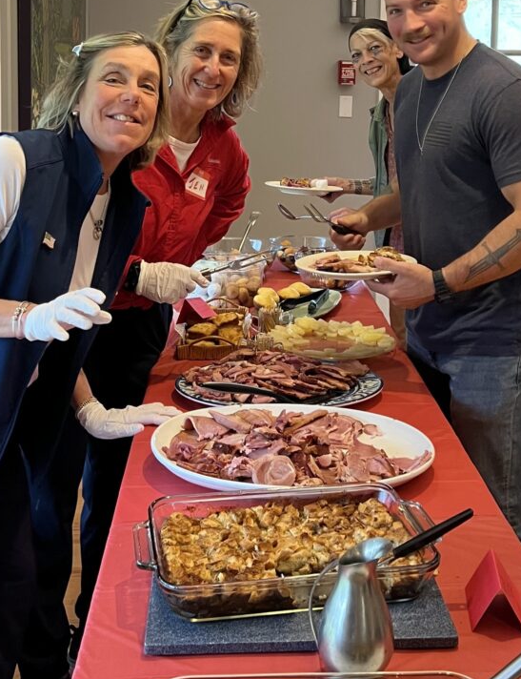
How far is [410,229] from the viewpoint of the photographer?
2238mm

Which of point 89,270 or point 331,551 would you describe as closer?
point 331,551

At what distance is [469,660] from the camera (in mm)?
1048

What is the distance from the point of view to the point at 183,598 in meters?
1.06

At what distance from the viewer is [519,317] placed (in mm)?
2068

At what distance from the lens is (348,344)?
2.23 meters

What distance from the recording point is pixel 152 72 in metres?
1.70

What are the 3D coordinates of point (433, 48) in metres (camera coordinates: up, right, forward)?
(0.63, 0.38, 2.07)

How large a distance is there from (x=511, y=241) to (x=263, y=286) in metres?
1.28

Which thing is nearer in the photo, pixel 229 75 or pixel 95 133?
pixel 95 133

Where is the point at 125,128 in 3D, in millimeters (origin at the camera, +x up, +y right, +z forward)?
(369, -236, 1650)

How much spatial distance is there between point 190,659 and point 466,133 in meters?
1.35

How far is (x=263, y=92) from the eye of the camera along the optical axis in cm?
565

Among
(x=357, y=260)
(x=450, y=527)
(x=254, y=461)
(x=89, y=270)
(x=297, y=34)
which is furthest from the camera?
(x=297, y=34)

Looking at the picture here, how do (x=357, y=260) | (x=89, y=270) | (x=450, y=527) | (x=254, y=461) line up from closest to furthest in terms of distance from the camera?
(x=450, y=527)
(x=254, y=461)
(x=89, y=270)
(x=357, y=260)

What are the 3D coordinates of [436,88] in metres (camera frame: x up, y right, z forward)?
(0.56, 0.39, 2.13)

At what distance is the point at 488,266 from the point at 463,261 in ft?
0.17

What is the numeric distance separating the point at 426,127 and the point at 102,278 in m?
0.81

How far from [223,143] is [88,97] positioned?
85 cm

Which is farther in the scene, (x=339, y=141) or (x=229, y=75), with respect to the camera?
(x=339, y=141)

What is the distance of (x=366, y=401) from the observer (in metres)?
1.95

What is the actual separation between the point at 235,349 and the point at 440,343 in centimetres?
47

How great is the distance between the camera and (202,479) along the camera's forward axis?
144 centimetres
